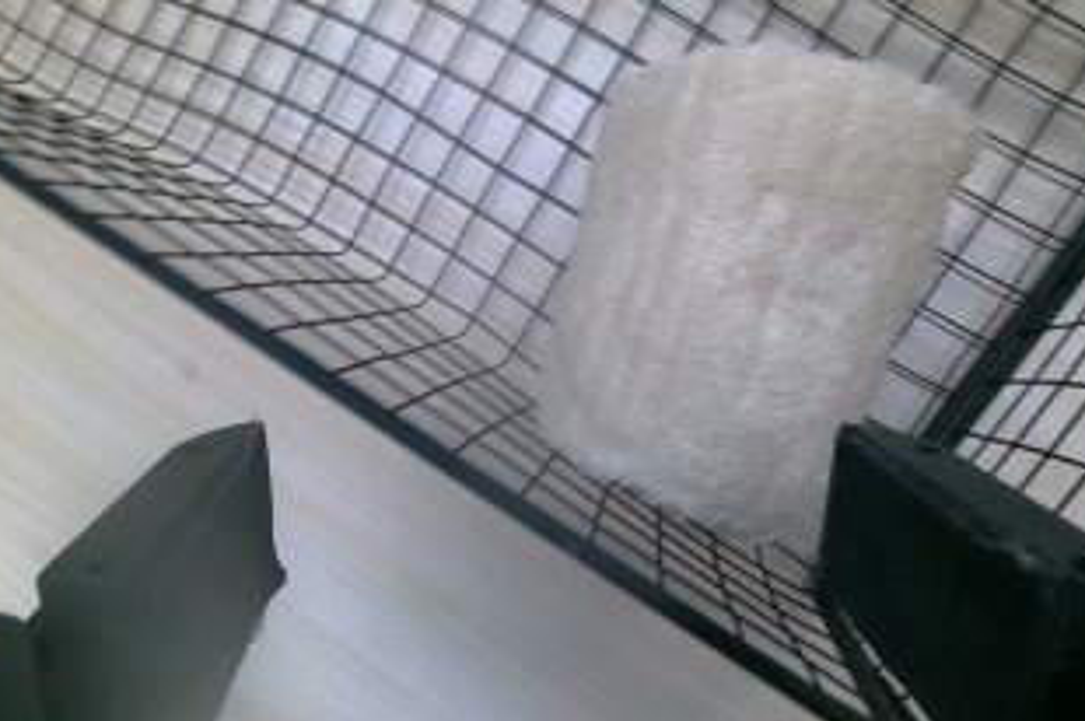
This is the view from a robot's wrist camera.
the white fluffy cloth - width - 2.3 inches
